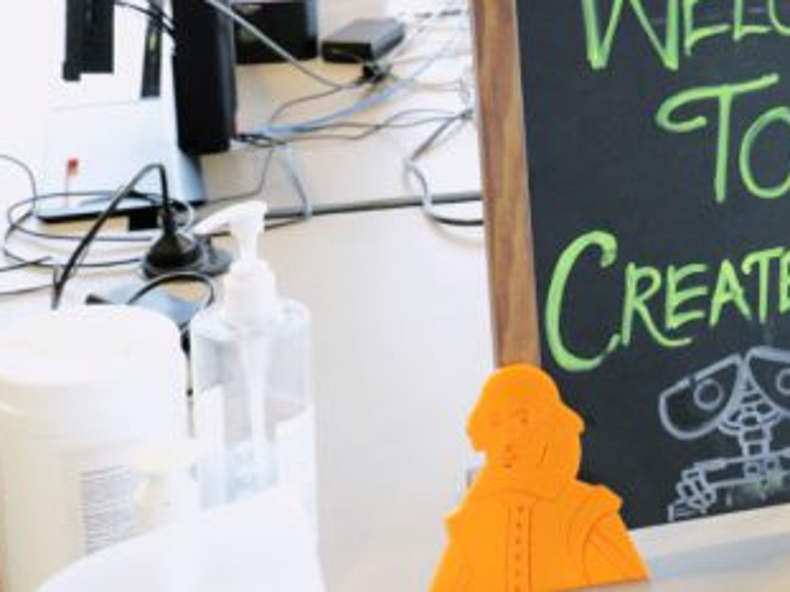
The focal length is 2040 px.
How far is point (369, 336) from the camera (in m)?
1.52
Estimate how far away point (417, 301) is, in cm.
157.8
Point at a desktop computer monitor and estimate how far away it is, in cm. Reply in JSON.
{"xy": [95, 29], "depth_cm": 177.5}
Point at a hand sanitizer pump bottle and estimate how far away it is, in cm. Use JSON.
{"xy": [252, 377], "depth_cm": 124.4}
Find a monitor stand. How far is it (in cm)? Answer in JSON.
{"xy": [113, 158], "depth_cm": 192.3}
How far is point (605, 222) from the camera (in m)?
1.26
